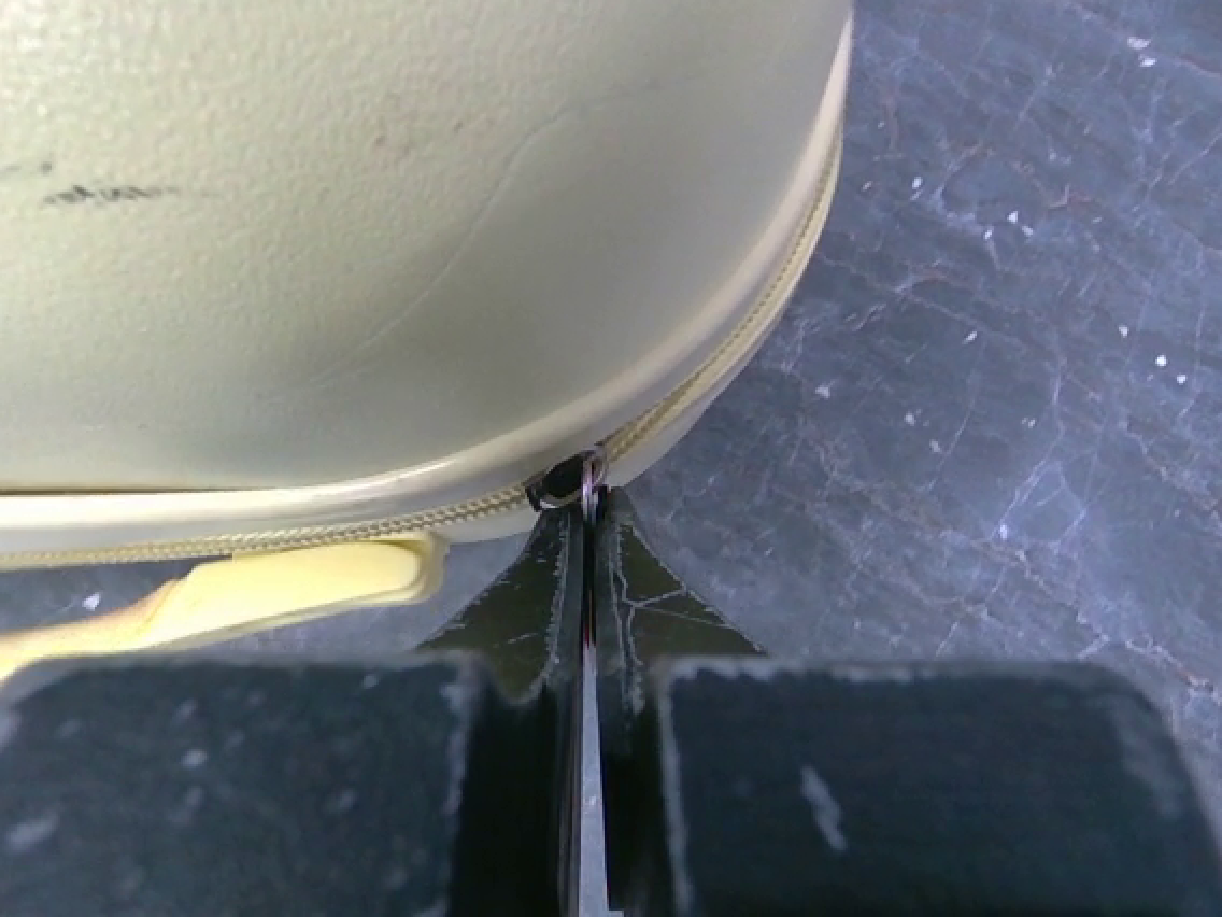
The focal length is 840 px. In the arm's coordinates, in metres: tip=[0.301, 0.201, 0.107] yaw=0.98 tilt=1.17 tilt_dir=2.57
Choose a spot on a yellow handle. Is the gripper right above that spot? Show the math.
Yellow handle: pixel (175, 608)
Going straight down, the gripper lands at: (591, 498)
Offset right in the image ≈ -0.079 m
Offset up in the image ≈ -0.018 m
Image right, in the arm's axes = (cos(yaw), sin(yaw)) = (cos(0.98), sin(0.98)) = (0.557, 0.830)
Image up, in the arm's axes = (-sin(yaw), cos(yaw)) = (-0.830, 0.557)
Move = offset right × image right + offset up × image up = -0.079 × (0.557, 0.830) + (-0.018) × (-0.830, 0.557) = (-0.029, -0.076) m
Goal = tip + move = (0.301, 0.201) + (-0.029, -0.076) = (0.272, 0.125) m
Distance to move = √((-0.029)² + (-0.076)²) = 0.081 m
Lined up (within 0.02 m)? 0.081 ≥ 0.02, so no
